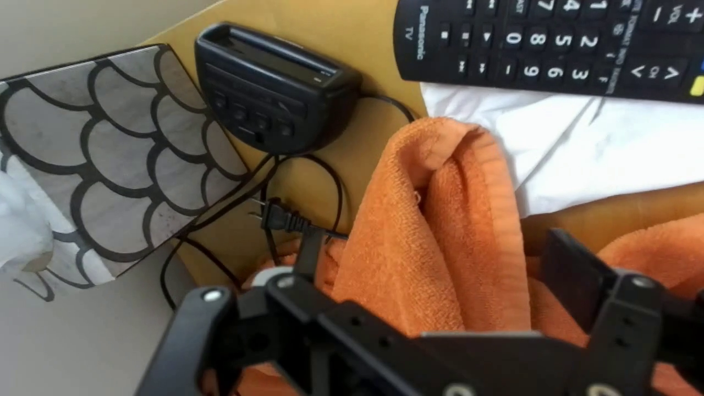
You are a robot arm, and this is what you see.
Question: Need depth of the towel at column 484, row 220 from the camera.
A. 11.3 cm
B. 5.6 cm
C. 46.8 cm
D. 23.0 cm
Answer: D. 23.0 cm

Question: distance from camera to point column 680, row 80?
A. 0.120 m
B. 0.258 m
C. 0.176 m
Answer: C. 0.176 m

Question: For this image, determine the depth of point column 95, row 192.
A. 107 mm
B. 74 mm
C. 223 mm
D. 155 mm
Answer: C. 223 mm

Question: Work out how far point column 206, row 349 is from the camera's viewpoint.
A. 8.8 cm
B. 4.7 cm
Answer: A. 8.8 cm

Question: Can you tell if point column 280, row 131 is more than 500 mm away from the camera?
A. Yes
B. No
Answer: B. No

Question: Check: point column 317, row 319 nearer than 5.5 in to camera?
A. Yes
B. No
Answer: A. Yes

